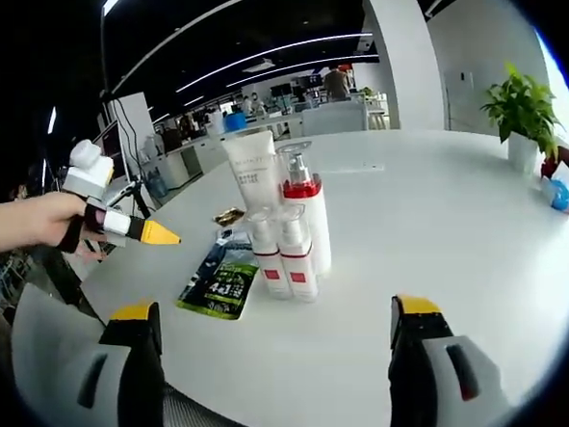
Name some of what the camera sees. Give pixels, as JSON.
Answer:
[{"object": "white table", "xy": [469, 223]}, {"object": "potted plant", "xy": [522, 107]}]

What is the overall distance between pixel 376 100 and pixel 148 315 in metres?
5.14

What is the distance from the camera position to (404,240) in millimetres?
269

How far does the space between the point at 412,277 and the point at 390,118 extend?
296.3 centimetres

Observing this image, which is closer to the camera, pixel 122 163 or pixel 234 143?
pixel 234 143

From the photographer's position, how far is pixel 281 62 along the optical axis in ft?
14.62

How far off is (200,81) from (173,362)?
223.93 inches

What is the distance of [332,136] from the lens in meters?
0.98

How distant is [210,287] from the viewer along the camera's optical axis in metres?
0.27

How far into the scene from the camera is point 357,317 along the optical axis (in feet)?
0.62

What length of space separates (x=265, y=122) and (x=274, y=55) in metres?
3.08

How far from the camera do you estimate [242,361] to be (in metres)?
0.17

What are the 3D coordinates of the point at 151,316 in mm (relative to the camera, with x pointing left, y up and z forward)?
(65, -51, 74)

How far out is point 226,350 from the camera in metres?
0.18

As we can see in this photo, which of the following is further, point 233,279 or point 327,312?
point 233,279

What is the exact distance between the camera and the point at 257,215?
7.58 inches

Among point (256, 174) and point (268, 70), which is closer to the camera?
point (256, 174)

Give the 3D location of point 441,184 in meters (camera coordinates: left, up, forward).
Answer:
(-0.373, 0.067, 0.371)
